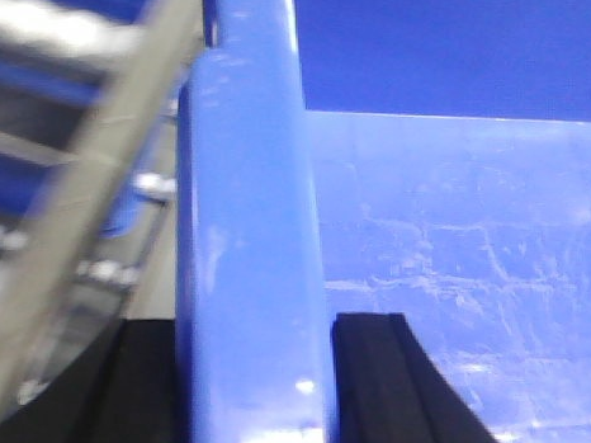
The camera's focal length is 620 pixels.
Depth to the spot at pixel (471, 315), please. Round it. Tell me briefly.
Maybe 30 centimetres.

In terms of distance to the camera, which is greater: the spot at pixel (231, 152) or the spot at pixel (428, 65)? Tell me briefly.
The spot at pixel (428, 65).

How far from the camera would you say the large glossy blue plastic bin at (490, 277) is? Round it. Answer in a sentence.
Its depth is about 31 centimetres.

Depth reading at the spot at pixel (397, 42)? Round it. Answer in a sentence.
It's roughly 28 centimetres from the lens.

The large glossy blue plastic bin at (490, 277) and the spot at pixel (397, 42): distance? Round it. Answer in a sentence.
It comes to 12 centimetres.

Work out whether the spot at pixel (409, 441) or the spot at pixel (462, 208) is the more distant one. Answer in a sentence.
The spot at pixel (462, 208) is further away.

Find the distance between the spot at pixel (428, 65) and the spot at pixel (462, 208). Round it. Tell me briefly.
Around 7 centimetres.

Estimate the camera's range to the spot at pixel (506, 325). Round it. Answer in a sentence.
I'd say 30 centimetres.

